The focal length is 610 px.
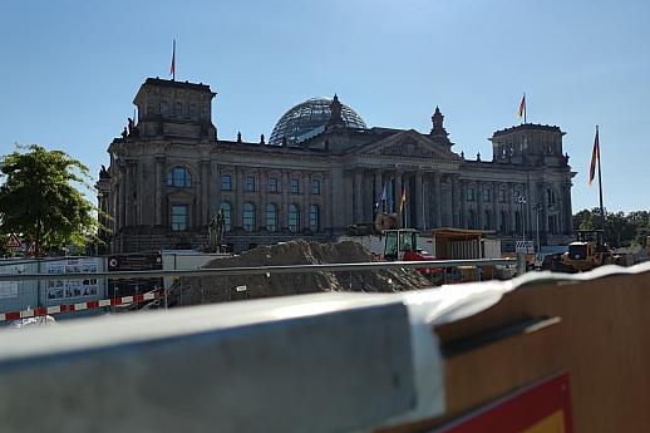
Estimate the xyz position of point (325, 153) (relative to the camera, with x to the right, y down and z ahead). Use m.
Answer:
(0.06, -7.89, 76.27)

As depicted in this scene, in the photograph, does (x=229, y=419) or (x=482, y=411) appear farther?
(x=482, y=411)

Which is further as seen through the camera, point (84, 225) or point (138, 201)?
point (138, 201)

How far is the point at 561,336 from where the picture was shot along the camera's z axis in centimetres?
239

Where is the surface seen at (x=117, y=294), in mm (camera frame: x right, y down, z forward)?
(-7723, 2891, 22425)

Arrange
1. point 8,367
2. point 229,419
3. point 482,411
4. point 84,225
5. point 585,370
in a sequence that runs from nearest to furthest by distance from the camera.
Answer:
point 8,367, point 229,419, point 482,411, point 585,370, point 84,225

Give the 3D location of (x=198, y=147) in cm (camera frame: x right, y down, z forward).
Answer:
(-1403, -768, 6702)

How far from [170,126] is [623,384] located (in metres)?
67.2

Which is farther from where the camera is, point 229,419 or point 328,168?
point 328,168

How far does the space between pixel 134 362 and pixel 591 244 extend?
118ft

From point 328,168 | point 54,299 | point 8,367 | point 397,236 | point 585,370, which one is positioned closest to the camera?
point 8,367

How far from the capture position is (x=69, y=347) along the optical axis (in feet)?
3.13

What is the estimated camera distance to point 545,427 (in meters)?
2.22

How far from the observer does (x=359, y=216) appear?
76311 millimetres

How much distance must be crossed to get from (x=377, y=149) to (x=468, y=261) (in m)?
68.9

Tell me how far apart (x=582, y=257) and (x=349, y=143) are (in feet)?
162

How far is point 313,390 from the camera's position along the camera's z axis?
1275 millimetres

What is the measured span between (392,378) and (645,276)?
2293 millimetres

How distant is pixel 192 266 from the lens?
31.2 meters

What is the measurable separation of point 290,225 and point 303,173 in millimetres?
6567

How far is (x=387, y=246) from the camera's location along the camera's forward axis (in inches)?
1477

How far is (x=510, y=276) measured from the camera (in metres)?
11.5

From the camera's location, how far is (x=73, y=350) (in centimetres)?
95
